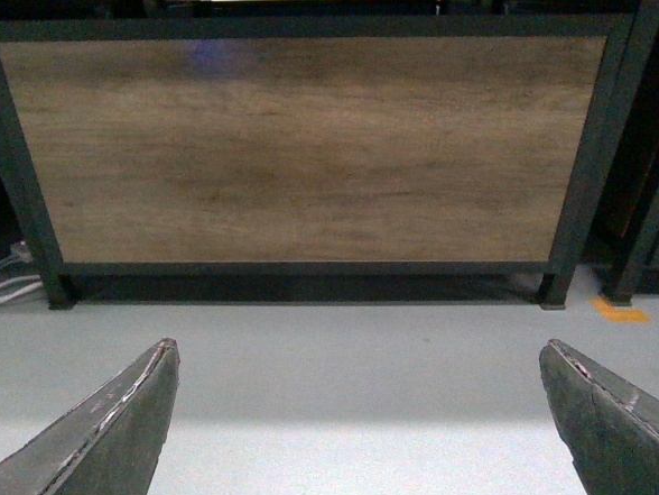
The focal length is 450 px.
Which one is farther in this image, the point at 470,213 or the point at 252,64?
the point at 470,213

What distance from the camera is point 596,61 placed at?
72.1cm

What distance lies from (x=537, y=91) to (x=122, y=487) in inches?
32.94

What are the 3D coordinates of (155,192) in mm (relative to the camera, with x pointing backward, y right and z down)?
(-832, -328, -103)

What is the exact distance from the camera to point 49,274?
0.92 m

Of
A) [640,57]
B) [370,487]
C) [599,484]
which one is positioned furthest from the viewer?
[640,57]

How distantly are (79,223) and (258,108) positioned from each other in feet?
1.41

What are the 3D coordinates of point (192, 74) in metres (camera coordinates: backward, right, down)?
(-0.723, -0.224, -0.281)

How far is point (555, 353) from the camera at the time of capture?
3.76 inches

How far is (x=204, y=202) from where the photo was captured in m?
0.84

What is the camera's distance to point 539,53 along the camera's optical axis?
2.390 feet

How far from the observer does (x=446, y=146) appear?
2.610 ft

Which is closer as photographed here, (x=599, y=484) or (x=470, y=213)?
(x=599, y=484)

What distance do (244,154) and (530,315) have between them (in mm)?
654

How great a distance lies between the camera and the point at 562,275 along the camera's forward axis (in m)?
0.93

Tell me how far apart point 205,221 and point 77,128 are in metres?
0.27

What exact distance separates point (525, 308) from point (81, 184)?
915mm

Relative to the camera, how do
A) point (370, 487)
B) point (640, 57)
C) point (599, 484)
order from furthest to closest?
point (640, 57), point (370, 487), point (599, 484)

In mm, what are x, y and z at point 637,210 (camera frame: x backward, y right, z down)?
(-905, 619, -74)

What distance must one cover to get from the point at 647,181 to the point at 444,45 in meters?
0.49

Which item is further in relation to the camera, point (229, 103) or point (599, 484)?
point (229, 103)

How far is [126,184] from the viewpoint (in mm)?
824

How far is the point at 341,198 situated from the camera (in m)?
0.84
